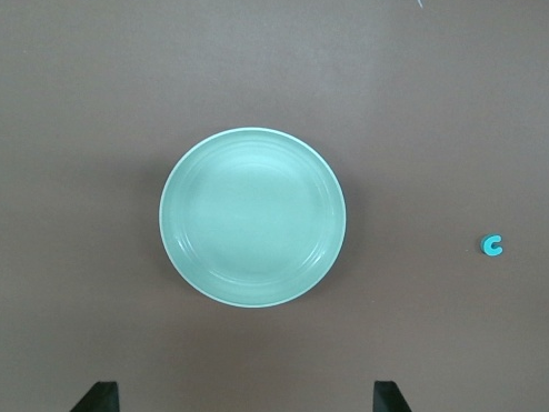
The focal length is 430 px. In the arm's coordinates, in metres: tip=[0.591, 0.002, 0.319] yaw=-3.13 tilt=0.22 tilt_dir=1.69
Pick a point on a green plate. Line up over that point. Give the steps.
Green plate: pixel (252, 218)
Spot straight below the gripper: (257, 197)
Gap right in the picture ≈ -0.005 m
Gap up in the picture ≈ -0.023 m
Picture right, in the arm's axes = (cos(yaw), sin(yaw)) = (cos(-3.13), sin(-3.13)) = (-1.000, -0.012)
Picture up, in the arm's axes = (-sin(yaw), cos(yaw)) = (0.012, -1.000)
Move = gap right × picture right + gap up × picture up = -0.005 × (-1.000, -0.012) + (-0.023) × (0.012, -1.000) = (0.005, 0.023) m
Target = tip + move = (0.591, 0.002) + (0.005, 0.023) = (0.596, 0.025) m
Length of the move = √(0.005² + 0.023²) = 0.024 m
Lined up before moving (within 0.02 m)? 0.024 ≥ 0.02, so no
